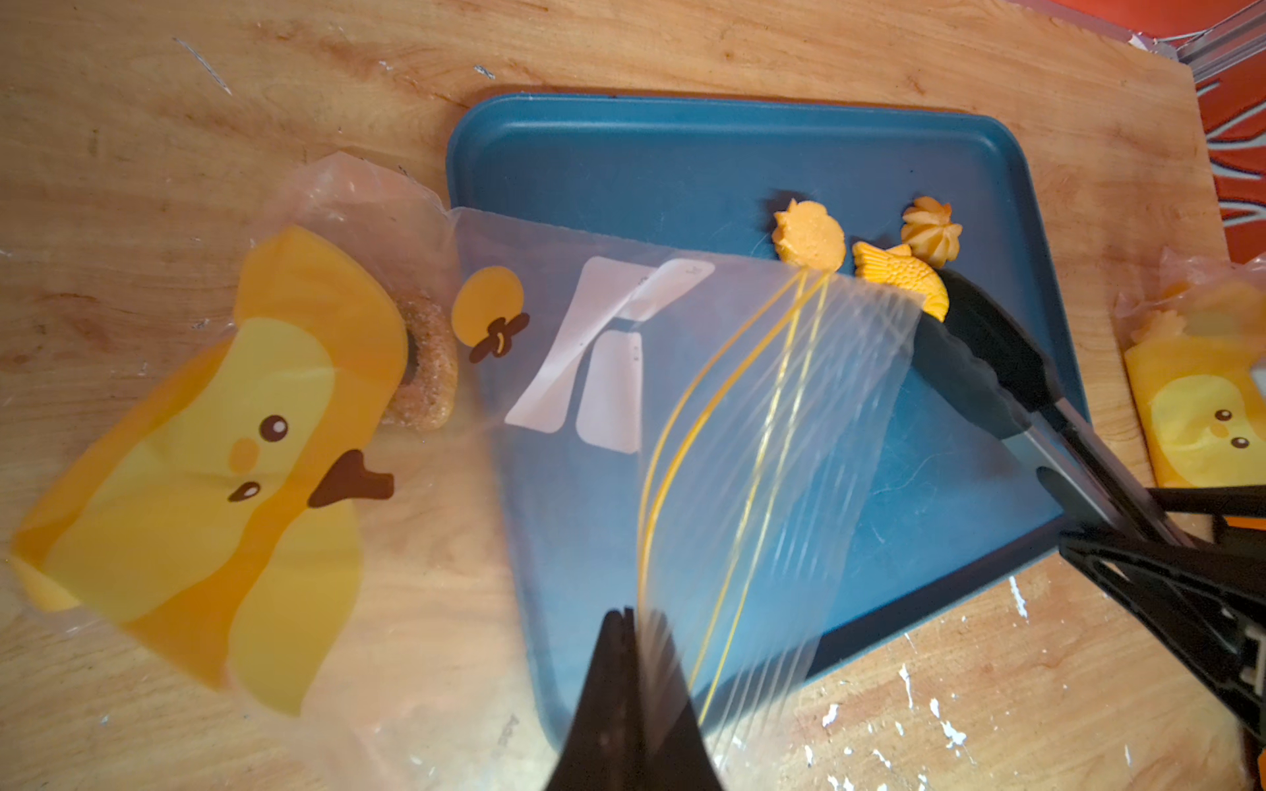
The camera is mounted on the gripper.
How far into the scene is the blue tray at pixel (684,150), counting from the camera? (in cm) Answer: The depth is 23.0 centimetres.
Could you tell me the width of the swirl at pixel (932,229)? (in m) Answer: 0.035 metres wide.
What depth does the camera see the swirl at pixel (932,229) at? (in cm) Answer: Estimated at 26.7 centimetres.
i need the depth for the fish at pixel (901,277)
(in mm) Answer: I'd estimate 253 millimetres.
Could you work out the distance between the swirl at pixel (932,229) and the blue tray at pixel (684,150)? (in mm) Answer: I'd say 159 millimetres.
